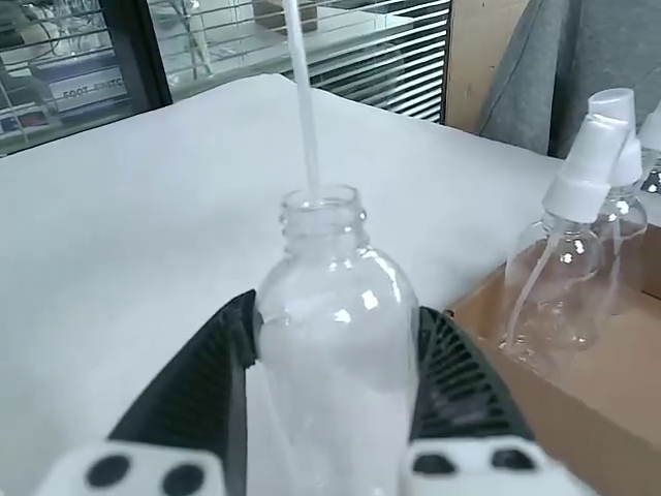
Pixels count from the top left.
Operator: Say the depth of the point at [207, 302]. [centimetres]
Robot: 34.3
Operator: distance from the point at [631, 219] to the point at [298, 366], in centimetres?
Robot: 20.7
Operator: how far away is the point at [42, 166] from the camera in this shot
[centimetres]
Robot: 54.3
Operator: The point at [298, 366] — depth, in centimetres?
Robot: 12.8
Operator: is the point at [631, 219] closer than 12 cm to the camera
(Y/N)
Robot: N
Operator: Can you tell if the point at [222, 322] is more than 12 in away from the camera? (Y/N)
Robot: N
